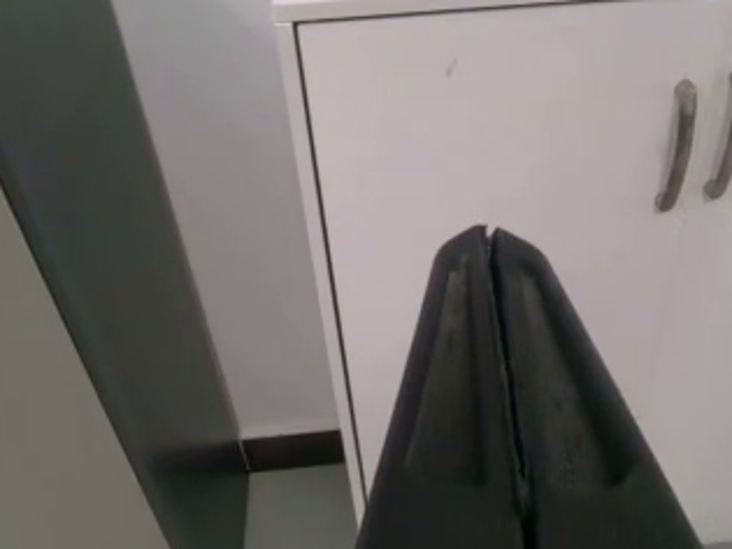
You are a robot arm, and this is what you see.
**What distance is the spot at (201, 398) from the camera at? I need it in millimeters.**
887 mm

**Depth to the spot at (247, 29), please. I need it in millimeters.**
719 mm

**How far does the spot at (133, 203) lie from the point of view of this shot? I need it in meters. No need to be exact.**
0.72 m

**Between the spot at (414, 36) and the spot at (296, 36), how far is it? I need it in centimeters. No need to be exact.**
7 cm

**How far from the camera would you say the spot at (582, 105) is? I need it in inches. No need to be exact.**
18 in

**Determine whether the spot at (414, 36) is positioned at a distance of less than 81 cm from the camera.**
yes

